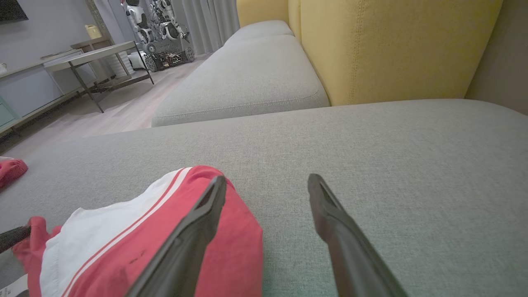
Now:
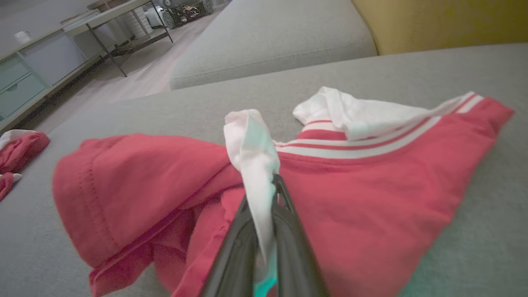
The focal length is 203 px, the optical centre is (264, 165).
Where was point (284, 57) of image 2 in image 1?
[254, 104]
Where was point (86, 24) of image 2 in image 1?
[69, 62]
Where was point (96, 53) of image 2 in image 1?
[74, 88]
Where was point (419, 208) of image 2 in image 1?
hidden
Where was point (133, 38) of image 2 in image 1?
[113, 77]
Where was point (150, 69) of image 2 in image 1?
[129, 107]
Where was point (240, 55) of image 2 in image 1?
[218, 101]
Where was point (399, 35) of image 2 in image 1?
[343, 91]
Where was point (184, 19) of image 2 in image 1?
[166, 64]
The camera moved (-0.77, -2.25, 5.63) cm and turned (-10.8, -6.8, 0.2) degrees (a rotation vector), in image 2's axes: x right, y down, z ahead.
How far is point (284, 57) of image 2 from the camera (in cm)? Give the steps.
Match in image 1: (254, 104)
Lens distortion: small
With the camera's turn undone = (254, 104) rotated by (10.8, 6.8, -0.2) degrees = (278, 59)
Shift in x = 278 - 284 = -6 px, too small to triangulate
Depth by eye ≈ 47.0 cm
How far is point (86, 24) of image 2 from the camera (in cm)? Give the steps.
Match in image 1: (69, 62)
Lens distortion: too large to triangulate
Depth by eye ≈ 149.3 cm
